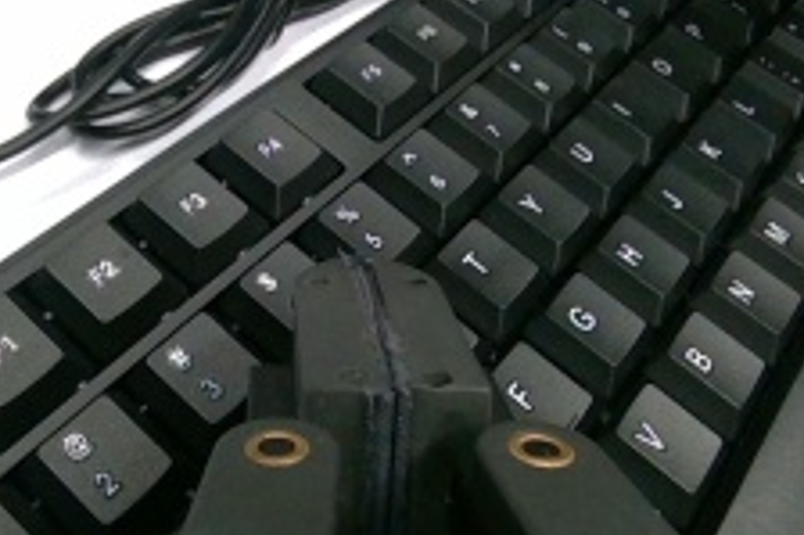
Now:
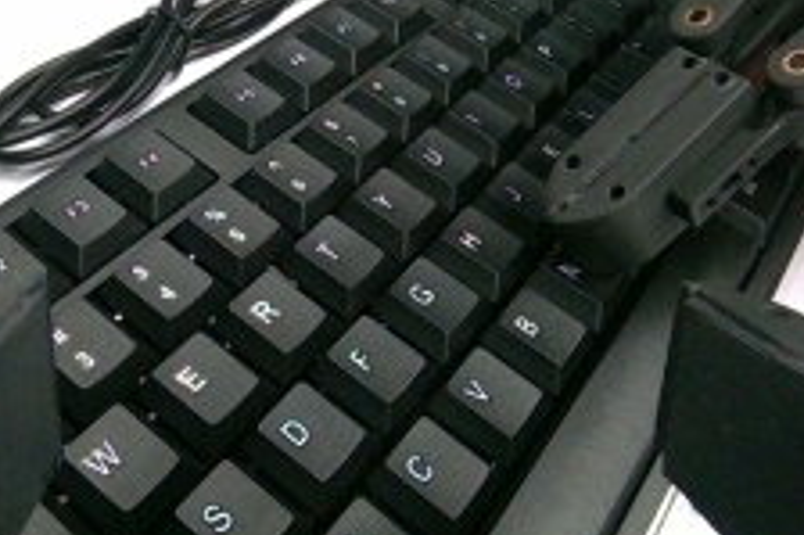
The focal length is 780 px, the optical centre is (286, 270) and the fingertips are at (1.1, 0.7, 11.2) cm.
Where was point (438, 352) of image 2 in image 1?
[603, 388]
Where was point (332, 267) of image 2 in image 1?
[480, 283]
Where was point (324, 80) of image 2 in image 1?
[457, 58]
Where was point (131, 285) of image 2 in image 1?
[255, 295]
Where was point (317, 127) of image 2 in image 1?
[452, 113]
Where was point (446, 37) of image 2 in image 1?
[585, 11]
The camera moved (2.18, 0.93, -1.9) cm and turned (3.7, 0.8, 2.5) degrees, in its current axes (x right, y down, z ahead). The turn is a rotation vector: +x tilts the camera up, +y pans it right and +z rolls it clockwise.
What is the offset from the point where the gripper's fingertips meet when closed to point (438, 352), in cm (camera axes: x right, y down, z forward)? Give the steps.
Match in image 1: (603, 388)
Lens distortion: small
Without the rotation = (603, 388) rotated by (-3.7, -0.8, -2.5) degrees = (600, 425)
Parallax in x = 600 - 438 = 162 px
Pixels from centre = 600 - 286 = 314 px
Depth = (focal length * move right - pixels from centre * move ahead) / parallax = (780 * 2.18 - 314 * (-1.9)) / 162 = (1700.4 - (-596.6)) / 162 = 2297 / 162 = 14.2 cm
Right of the camera = (x - centre x) * depth / focal length = (438 - 286) * 14.2 / 780 = 2.8 cm
Down from the camera = (y - centre y) * depth / focal length = (352 - 270) * 14.2 / 780 = 1.5 cm
Offset = (right, down, depth) - fingertips = (2.8, 1.5, 14.2) - (1.1, 0.7, 11.2) = (1.7, 0.8, 3.0) cm
If I closed now, would that point be between the fingertips? no
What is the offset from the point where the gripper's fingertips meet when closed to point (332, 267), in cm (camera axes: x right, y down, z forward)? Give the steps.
Match in image 1: (480, 283)
Lens distortion: small
Without the rotation = (480, 283) rotated by (-3.7, -0.8, -2.5) degrees = (470, 325)
Parallax in x = 470 - 332 = 138 px
Pixels from centre = 470 - 286 = 184 px
Depth = (focal length * move right - pixels from centre * move ahead) / parallax = (780 * 2.18 - 184 * (-1.9)) / 138 = (1700.4 - (-349.6)) / 138 = 2050 / 138 = 14.9 cm
Right of the camera = (x - centre x) * depth / focal length = (332 - 286) * 14.9 / 780 = 0.9 cm
Down from the camera = (y - centre y) * depth / focal length = (267 - 270) * 14.9 / 780 = -0.1 cm
Offset = (right, down, depth) - fingertips = (0.9, -0.1, 14.9) - (1.1, 0.7, 11.2) = (-0.2, -0.8, 3.7) cm
If I closed now, would that point be between the fingertips? no
